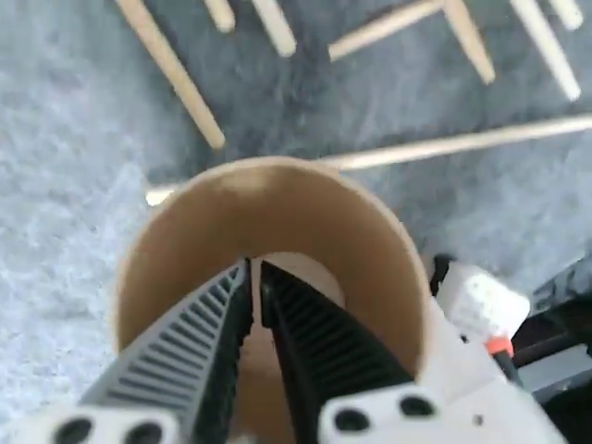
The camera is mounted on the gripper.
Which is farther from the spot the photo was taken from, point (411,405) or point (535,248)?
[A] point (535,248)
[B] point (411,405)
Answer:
A
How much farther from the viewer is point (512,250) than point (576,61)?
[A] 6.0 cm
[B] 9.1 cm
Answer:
A
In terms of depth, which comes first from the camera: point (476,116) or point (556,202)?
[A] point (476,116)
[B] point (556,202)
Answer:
A
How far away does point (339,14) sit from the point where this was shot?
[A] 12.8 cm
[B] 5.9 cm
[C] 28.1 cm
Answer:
A
